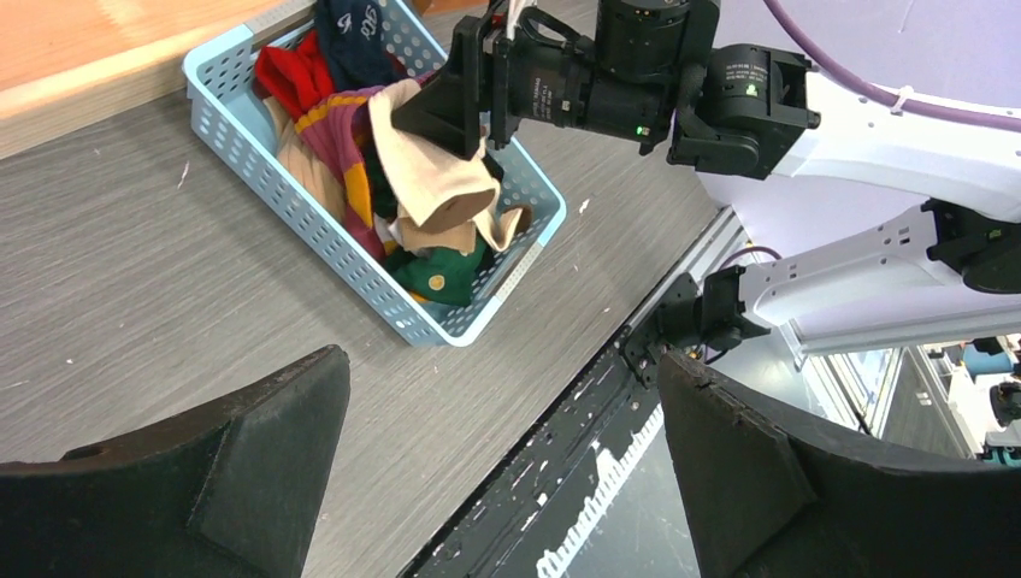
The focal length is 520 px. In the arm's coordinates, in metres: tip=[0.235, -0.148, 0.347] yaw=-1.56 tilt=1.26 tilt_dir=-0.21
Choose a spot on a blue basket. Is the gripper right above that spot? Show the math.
Blue basket: at (231, 125)
Where the gripper would land: (271, 422)
Offset right in the image ≈ -0.071 m
Offset up in the image ≈ 0.199 m
Image right, in the arm's axes = (cos(yaw), sin(yaw)) = (cos(-1.56), sin(-1.56)) = (0.011, -1.000)
Image up, in the arm's axes = (-sin(yaw), cos(yaw)) = (1.000, 0.011)
Move = offset right × image right + offset up × image up = -0.071 × (0.011, -1.000) + 0.199 × (1.000, 0.011) = (0.198, 0.073) m
New position = tip + move = (0.235, -0.148) + (0.198, 0.073) = (0.433, -0.075) m
Length of the move = √(0.198² + 0.073²) = 0.211 m
Lined up (within 0.02 m)? 0.211 ≥ 0.02, so no
